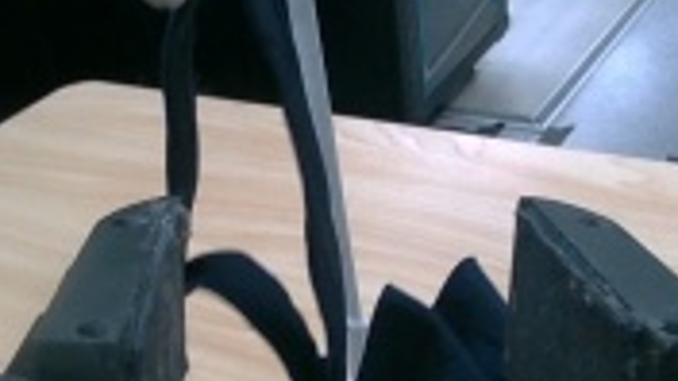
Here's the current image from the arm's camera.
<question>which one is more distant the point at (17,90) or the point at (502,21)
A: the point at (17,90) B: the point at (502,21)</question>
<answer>B</answer>
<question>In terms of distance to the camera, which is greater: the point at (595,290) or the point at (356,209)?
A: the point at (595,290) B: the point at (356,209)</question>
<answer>B</answer>
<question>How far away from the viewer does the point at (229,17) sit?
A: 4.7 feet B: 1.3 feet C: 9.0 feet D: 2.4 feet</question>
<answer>A</answer>
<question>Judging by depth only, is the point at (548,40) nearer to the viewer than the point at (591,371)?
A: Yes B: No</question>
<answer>B</answer>
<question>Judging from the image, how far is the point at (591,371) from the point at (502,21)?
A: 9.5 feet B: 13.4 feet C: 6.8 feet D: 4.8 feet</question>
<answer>C</answer>
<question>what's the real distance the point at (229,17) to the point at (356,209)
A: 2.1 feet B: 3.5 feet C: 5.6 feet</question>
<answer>B</answer>
